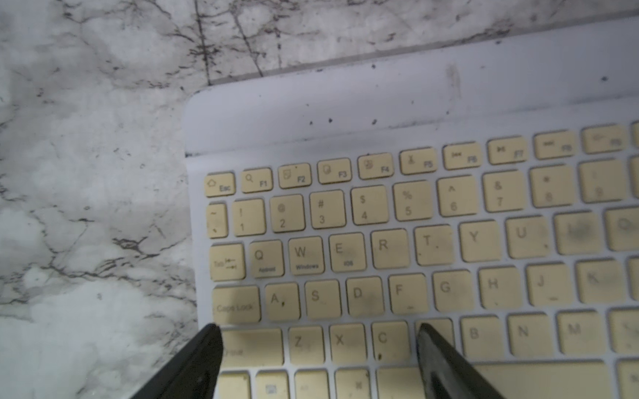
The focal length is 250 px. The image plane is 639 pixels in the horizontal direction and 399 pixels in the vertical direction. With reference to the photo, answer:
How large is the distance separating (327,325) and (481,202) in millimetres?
79

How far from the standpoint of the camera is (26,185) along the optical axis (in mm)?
121

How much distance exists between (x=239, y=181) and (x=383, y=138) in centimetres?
6.6

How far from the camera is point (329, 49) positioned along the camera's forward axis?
0.109 metres

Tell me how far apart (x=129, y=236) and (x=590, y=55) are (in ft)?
0.681

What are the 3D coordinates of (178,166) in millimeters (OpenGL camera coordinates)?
(-65, 14, -114)

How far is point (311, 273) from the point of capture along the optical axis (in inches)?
4.19

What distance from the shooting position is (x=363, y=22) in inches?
4.27

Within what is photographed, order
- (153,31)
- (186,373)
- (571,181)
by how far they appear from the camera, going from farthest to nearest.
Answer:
(153,31), (571,181), (186,373)

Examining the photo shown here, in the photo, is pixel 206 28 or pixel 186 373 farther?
pixel 206 28

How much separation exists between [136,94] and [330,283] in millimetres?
123

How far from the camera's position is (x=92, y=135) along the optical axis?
119 mm

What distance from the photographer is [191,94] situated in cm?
11.5

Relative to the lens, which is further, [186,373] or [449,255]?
[449,255]

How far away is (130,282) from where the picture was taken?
0.113 meters

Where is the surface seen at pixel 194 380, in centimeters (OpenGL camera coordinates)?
(-3.9, -5.2, -7.6)

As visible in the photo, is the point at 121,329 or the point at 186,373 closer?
the point at 186,373

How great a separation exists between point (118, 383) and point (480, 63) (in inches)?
8.09

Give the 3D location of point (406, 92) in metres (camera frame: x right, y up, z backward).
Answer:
(0.037, 0.042, -0.105)

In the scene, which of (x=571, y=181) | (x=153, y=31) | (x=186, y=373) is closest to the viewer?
(x=186, y=373)

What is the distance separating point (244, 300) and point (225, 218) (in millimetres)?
35

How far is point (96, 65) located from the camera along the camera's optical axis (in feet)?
0.396

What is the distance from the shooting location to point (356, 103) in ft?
0.352
